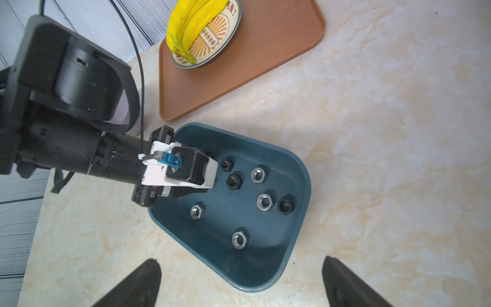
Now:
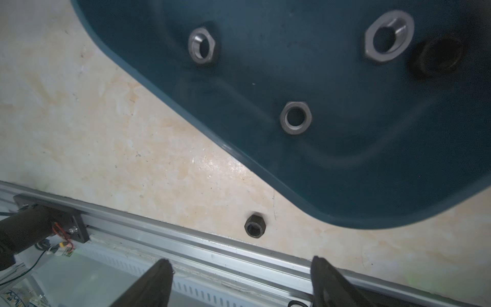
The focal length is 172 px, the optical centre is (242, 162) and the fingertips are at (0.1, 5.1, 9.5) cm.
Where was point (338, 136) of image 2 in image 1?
[262, 248]
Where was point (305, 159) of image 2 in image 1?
[247, 264]
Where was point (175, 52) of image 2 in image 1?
[184, 216]
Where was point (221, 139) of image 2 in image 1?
[204, 258]
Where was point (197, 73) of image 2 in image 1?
[193, 223]
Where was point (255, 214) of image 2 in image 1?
out of view
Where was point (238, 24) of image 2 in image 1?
[212, 201]
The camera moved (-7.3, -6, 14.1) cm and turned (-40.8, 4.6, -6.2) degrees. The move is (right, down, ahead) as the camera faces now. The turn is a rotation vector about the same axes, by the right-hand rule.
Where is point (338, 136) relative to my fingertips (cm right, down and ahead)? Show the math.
Same point in image 1: (262, 248)
Lens distortion: small
Corrected for the turn = (262, 248) rotated by (40.8, -4.6, 6.2) degrees = (244, 119)
Shift in x = 244 - 338 = -94 px
Pixels from centre = 244 - 242 = 2 px
Depth = (focal length * move right - pixels from centre * move ahead) / shift = (172 * (-7.3) - 2 * 14.1) / (-94) = (-1255.6 - 28.2) / (-94) = -1283.8 / (-94) = 13.7 cm
Right of the camera ≈ 7.7 cm
Down from the camera ≈ -1.9 cm
Offset = (right, down, depth) - fingertips = (7.7, -1.9, 13.7) - (0.1, 5.1, 9.5) = (7.6, -7.0, 4.2) cm
Is that point where the fingertips would close? no
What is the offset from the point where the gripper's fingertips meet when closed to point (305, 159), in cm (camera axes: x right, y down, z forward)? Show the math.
Same point in image 1: (247, 264)
Lens distortion: small
Corrected for the turn = (247, 264) rotated by (40.8, -4.6, 6.2) degrees = (230, 131)
Shift in x = 230 - 305 = -75 px
Pixels from centre = 230 - 242 = -12 px
Depth = (focal length * move right - pixels from centre * move ahead) / shift = (172 * (-7.3) - (-12) * 14.1) / (-75) = (-1255.6 - (-169.2)) / (-75) = -1086.4 / (-75) = 14.5 cm
Right of the camera = (x - centre x) * depth / focal length = (305 - 242) * 14.5 / 172 = 5.3 cm
Down from the camera = (y - centre y) * depth / focal length = (159 - 162) * 14.5 / 172 = -0.3 cm
Offset = (right, down, depth) - fingertips = (5.3, -0.3, 14.5) - (0.1, 5.1, 9.5) = (5.2, -5.4, 5.0) cm
Is that point where the fingertips would close? no
